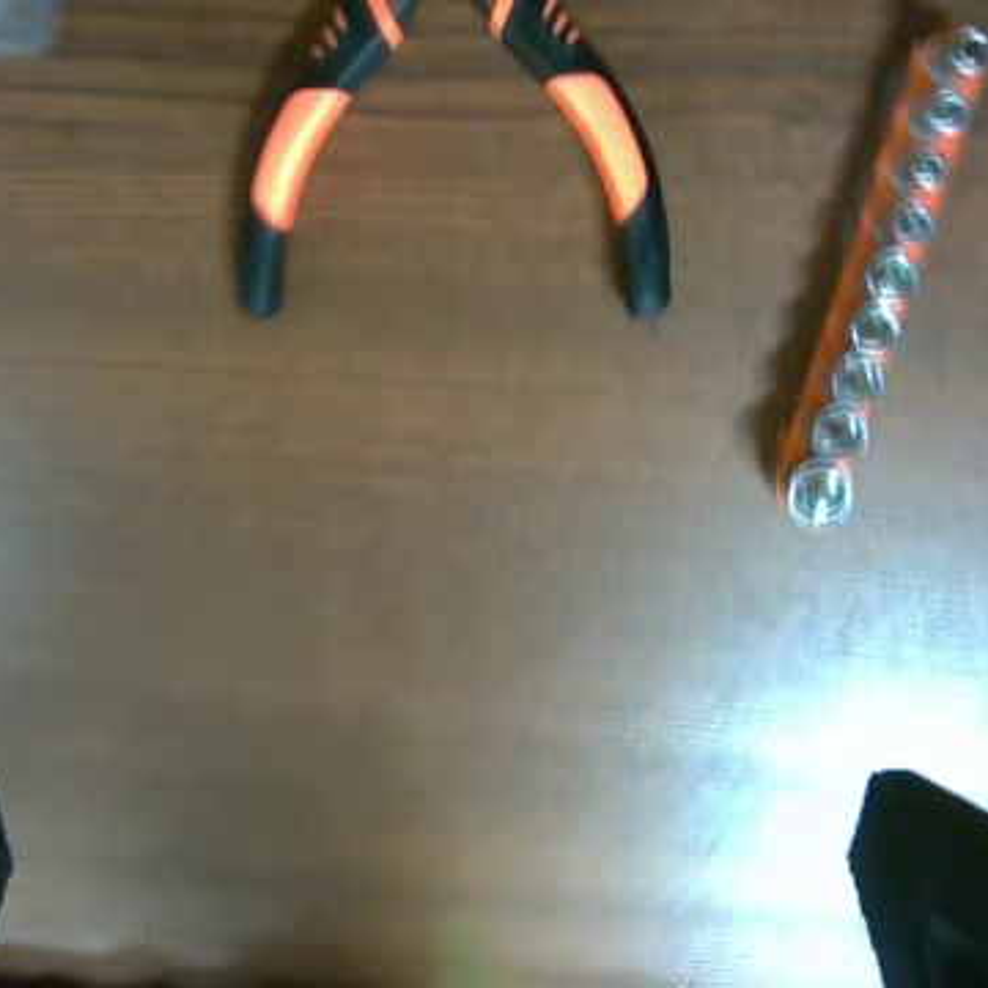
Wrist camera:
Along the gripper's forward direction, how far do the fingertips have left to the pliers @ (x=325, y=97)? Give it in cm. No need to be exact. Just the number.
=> 17
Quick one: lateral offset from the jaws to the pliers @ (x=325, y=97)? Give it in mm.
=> left by 24
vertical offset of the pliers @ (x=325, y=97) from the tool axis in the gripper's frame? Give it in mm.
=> up by 69
